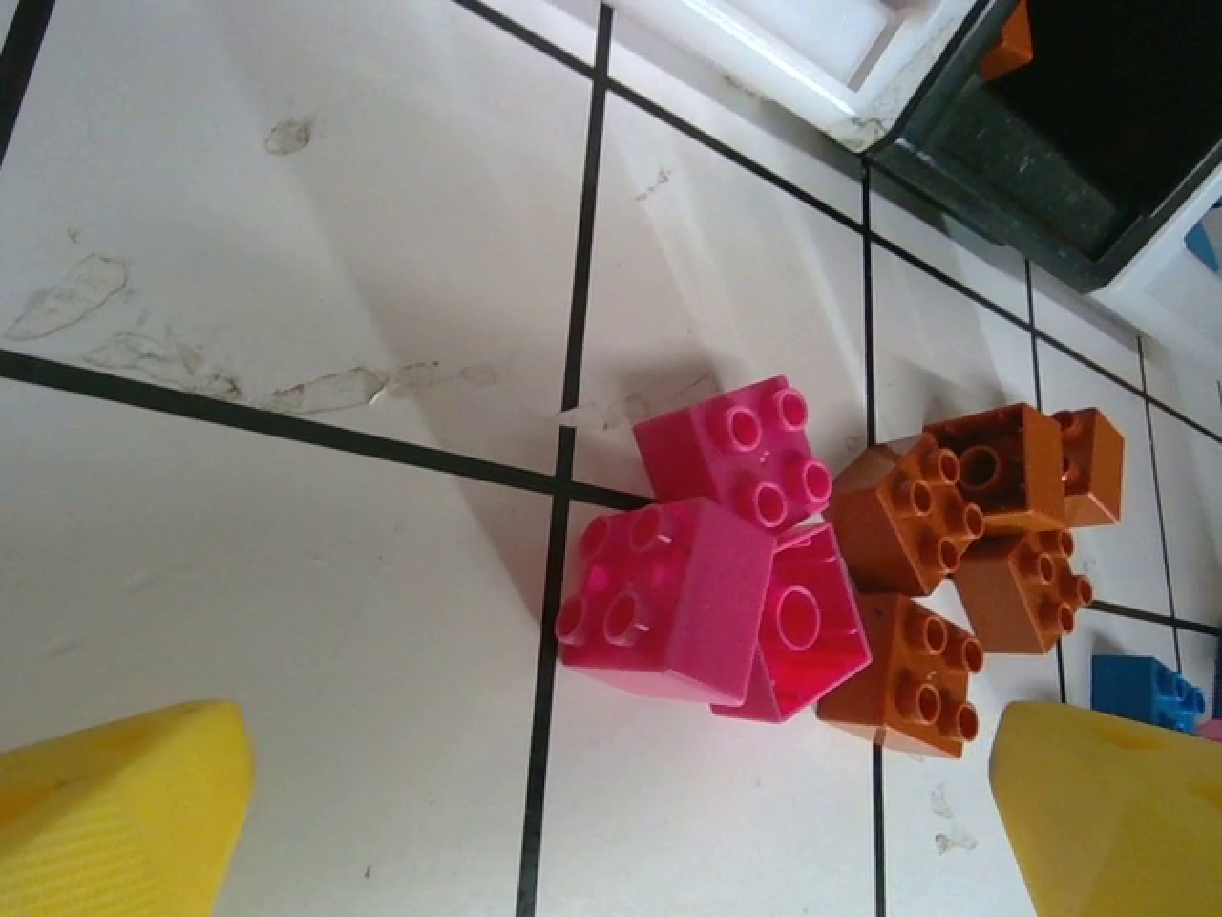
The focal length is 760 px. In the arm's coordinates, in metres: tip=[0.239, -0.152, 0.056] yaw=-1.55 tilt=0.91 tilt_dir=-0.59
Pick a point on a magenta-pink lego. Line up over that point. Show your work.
Magenta-pink lego: at (736, 449)
Where the gripper would land: (453, 712)
Error right in the image ≈ 0.047 m
Error up in the image ≈ 0.049 m
Image right, in the arm's axes = (cos(yaw), sin(yaw)) = (cos(-1.55), sin(-1.55)) = (0.021, -1.000)
Image up, in the arm's axes = (-sin(yaw), cos(yaw)) = (1.000, 0.021)
Move = error right * image right + error up * image up = 0.047 * (0.021, -1.000) + 0.049 * (1.000, 0.021) = (0.050, -0.046) m
Goal = tip + move = (0.239, -0.152) + (0.050, -0.046) = (0.289, -0.198) m
Distance to move = sqrt(0.050^2 + (-0.046)^2) = 0.068 m
Lined up already (within 0.02 m)? 0.068 >= 0.02, so no
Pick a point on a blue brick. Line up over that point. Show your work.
Blue brick: at (1138, 688)
Where the gripper would land: (453, 712)
Error right in the image ≈ 0.240 m
Error up in the image ≈ -0.003 m
Image right, in the arm's axes = (cos(yaw), sin(yaw)) = (cos(-1.55), sin(-1.55)) = (0.021, -1.000)
Image up, in the arm's axes = (-sin(yaw), cos(yaw)) = (1.000, 0.021)
Move = error right * image right + error up * image up = 0.240 * (0.021, -1.000) + (-0.003) * (1.000, 0.021) = (0.002, -0.240) m
Goal = tip + move = (0.239, -0.152) + (0.002, -0.240) = (0.241, -0.392) m
Distance to move = sqrt(0.002^2 + (-0.240)^2) = 0.240 m
Lined up already (within 0.02 m)? 0.240 >= 0.02, so no
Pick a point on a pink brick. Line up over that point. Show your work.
Pink brick: at (812, 648)
Where the gripper would land: (453, 712)
Error right in the image ≈ 0.070 m
Error up in the image ≈ 0.011 m
Image right, in the arm's axes = (cos(yaw), sin(yaw)) = (cos(-1.55), sin(-1.55)) = (0.021, -1.000)
Image up, in the arm's axes = (-sin(yaw), cos(yaw)) = (1.000, 0.021)
Move = error right * image right + error up * image up = 0.070 * (0.021, -1.000) + 0.011 * (1.000, 0.021) = (0.012, -0.070) m
Goal = tip + move = (0.239, -0.152) + (0.012, -0.070) = (0.251, -0.222) m
Distance to move = sqrt(0.012^2 + (-0.070)^2) = 0.071 m
Lined up already (within 0.02 m)? 0.071 >= 0.02, so no
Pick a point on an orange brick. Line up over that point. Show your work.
Orange brick: at (1020, 591)
Where the gripper would land: (453, 712)
Error right in the image ≈ 0.161 m
Error up in the image ≈ 0.027 m
Image right, in the arm's axes = (cos(yaw), sin(yaw)) = (cos(-1.55), sin(-1.55)) = (0.021, -1.000)
Image up, in the arm's axes = (-sin(yaw), cos(yaw)) = (1.000, 0.021)
Move = error right * image right + error up * image up = 0.161 * (0.021, -1.000) + 0.027 * (1.000, 0.021) = (0.030, -0.160) m
Goal = tip + move = (0.239, -0.152) + (0.030, -0.160) = (0.269, -0.312) m
Distance to move = sqrt(0.030^2 + (-0.160)^2) = 0.163 m
Lined up already (within 0.02 m)? 0.163 >= 0.02, so no
